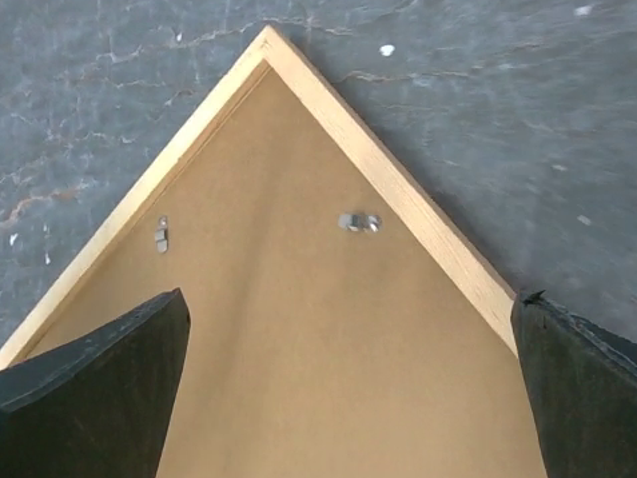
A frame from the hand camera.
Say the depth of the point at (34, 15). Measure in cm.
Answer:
48 centimeters
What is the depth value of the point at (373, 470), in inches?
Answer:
11 inches
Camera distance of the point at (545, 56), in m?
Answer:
0.26 meters
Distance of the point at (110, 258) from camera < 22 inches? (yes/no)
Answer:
yes
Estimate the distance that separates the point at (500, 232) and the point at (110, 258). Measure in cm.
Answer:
25 centimeters
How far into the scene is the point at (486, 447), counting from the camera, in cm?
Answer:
25 centimeters
